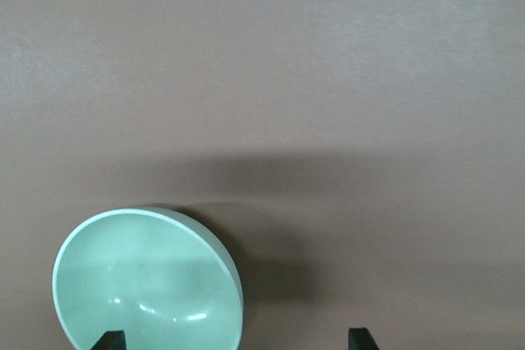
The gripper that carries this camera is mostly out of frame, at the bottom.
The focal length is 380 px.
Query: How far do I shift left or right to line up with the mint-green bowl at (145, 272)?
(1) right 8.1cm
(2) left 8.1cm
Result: (2) left 8.1cm
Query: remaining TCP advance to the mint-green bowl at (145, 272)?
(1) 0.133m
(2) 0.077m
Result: (1) 0.133m
